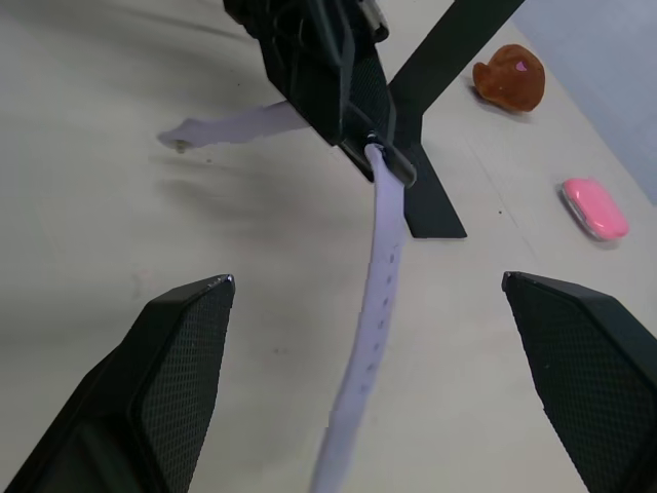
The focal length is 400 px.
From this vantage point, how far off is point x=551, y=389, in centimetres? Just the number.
8.2
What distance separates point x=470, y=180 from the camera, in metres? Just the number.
0.359
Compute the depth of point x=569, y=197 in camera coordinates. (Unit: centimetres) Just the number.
43.1
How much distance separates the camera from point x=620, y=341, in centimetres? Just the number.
6.4
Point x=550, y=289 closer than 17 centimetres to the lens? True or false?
true
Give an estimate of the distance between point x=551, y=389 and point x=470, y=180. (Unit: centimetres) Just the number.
30.2
